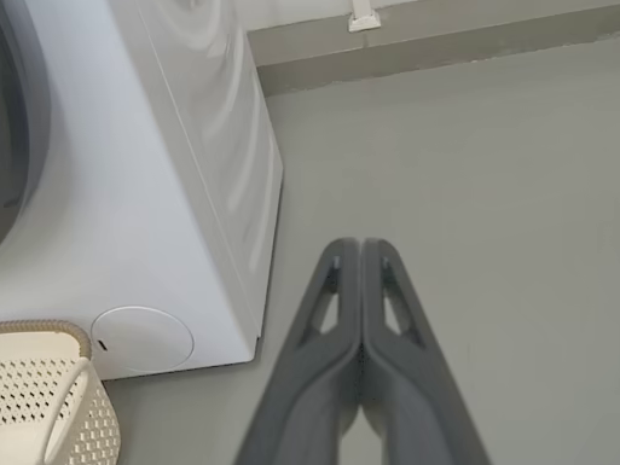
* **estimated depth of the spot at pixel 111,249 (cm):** 55
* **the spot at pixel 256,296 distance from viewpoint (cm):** 69
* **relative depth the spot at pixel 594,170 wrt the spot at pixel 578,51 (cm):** -30
